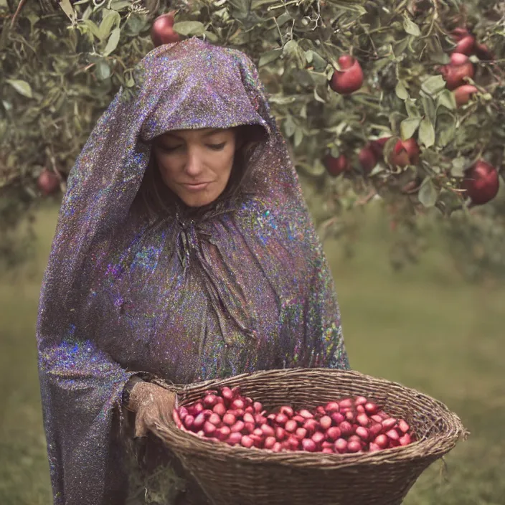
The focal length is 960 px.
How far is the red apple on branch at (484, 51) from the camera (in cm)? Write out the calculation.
Edge pixels: (474, 54), (492, 54)
True size ~ 6.1 cm
Size in pixels = 492 - 474 = 18 px
Depth = focal length * true size / size in pixels = 960 * 6.1 / 18 = 325.3 cm
